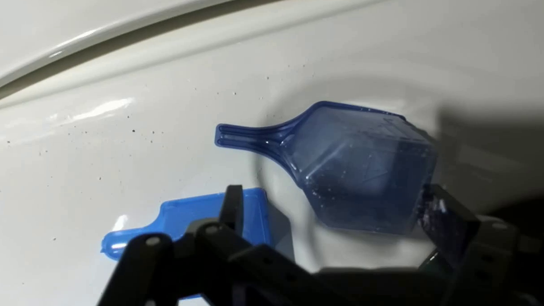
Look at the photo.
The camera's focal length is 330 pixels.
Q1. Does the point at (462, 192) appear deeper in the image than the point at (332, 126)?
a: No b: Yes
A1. b: Yes

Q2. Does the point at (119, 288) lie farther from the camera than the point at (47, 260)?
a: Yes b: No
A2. b: No

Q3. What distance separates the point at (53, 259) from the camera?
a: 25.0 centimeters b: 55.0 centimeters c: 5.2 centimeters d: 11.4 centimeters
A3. a: 25.0 centimeters

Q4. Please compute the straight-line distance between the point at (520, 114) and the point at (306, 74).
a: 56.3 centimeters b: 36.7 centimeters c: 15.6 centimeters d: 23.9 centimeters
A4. c: 15.6 centimeters

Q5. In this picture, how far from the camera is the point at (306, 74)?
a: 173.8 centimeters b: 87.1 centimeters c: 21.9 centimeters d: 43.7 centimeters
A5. c: 21.9 centimeters

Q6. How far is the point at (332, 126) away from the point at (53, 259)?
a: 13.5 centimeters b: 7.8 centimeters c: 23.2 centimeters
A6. c: 23.2 centimeters

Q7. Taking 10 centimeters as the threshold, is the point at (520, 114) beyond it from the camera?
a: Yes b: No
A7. a: Yes

